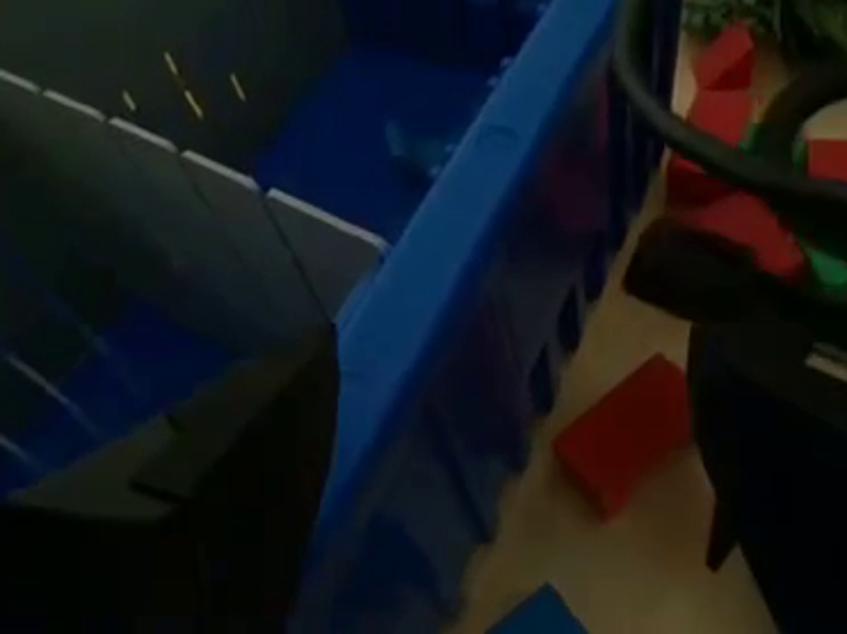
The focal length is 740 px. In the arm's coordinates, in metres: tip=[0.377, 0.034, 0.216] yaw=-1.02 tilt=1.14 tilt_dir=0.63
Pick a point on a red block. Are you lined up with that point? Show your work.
Red block: at (626, 436)
Spot straight below the gripper: below the image
Gap right in the image ≈ 0.026 m
Gap up in the image ≈ 0.082 m
Image right, in the arm's axes = (cos(yaw), sin(yaw)) = (cos(-1.02), sin(-1.02)) = (0.523, -0.852)
Image up, in the arm's axes = (-sin(yaw), cos(yaw)) = (0.852, 0.523)
Move = gap right × image right + gap up × image up = 0.026 × (0.523, -0.852) + 0.082 × (0.852, 0.523) = (0.083, 0.021) m
New position = tip + move = (0.377, 0.034) + (0.083, 0.021) = (0.460, 0.055) m
Distance to move = √(0.083² + 0.021²) = 0.086 m
Lined up (within 0.02 m)? 0.086 ≥ 0.02, so no
